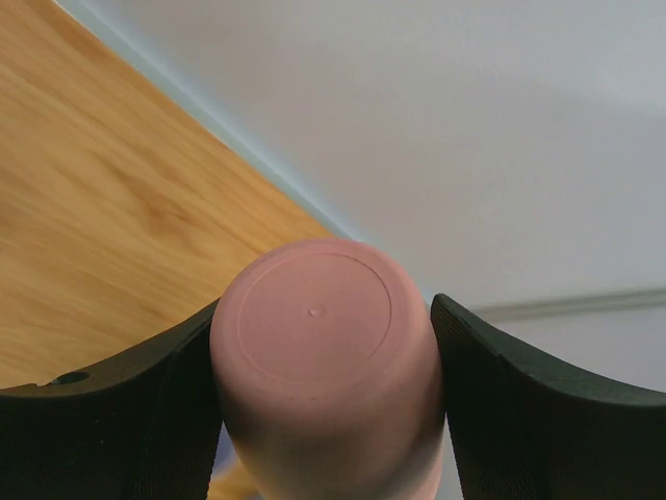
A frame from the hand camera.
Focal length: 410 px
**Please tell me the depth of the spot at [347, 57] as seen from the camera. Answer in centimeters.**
Somewhere near 47.0 centimeters.

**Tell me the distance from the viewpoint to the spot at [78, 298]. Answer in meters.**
About 0.404 meters from the camera.

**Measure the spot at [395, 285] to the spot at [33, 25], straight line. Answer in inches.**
About 20.5 inches apart.

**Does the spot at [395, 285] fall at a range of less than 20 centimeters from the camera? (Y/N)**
Y

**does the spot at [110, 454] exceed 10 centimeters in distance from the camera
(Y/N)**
N

